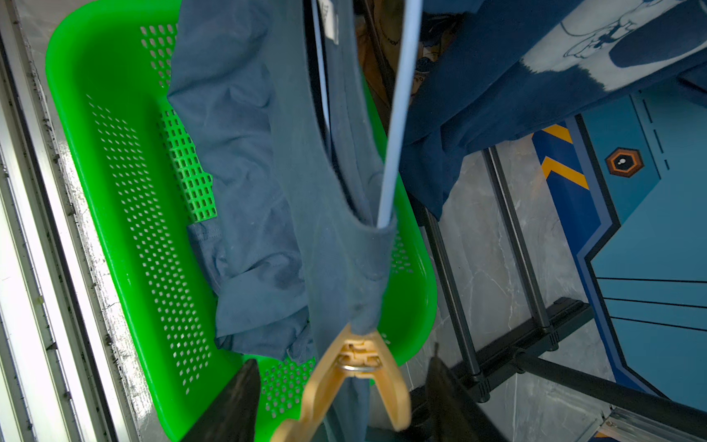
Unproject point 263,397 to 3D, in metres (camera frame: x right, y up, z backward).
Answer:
(-0.087, -0.157, -0.267)

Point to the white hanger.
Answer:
(397, 101)

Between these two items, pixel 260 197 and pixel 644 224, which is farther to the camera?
pixel 644 224

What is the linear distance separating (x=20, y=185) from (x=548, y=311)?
72.8 cm

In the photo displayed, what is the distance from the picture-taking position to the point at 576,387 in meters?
0.347

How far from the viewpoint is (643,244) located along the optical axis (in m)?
0.475

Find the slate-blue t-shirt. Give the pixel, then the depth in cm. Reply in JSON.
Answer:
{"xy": [256, 178], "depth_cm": 29.0}

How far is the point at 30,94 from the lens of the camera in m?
0.271

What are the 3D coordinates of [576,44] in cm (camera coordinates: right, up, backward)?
(19.1, 14.1, -24.2)

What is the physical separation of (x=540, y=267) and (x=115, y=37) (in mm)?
658

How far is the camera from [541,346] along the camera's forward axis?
0.440 m

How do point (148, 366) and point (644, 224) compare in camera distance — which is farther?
point (644, 224)

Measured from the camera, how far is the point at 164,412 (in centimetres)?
20.2

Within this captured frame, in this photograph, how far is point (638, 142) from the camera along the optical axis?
440 millimetres

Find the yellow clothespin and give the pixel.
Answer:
(324, 385)

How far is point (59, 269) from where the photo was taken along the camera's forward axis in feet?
0.900

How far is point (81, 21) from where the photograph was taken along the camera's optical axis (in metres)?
0.212

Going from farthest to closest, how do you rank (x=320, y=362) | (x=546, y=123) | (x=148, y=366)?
(x=546, y=123)
(x=148, y=366)
(x=320, y=362)

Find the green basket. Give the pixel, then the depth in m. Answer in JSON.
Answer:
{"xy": [127, 196], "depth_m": 0.229}

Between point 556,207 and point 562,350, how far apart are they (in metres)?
0.249

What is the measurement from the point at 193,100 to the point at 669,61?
0.459m
